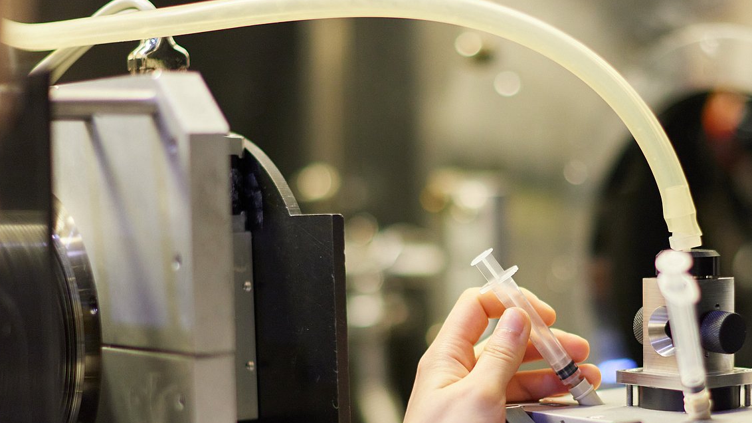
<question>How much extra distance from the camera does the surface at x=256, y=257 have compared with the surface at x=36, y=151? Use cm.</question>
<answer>approximately 21.0 cm</answer>
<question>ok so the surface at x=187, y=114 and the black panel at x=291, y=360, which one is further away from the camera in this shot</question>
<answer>the black panel at x=291, y=360</answer>
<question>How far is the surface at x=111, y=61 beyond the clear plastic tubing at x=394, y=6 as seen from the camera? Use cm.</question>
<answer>approximately 29.2 cm</answer>
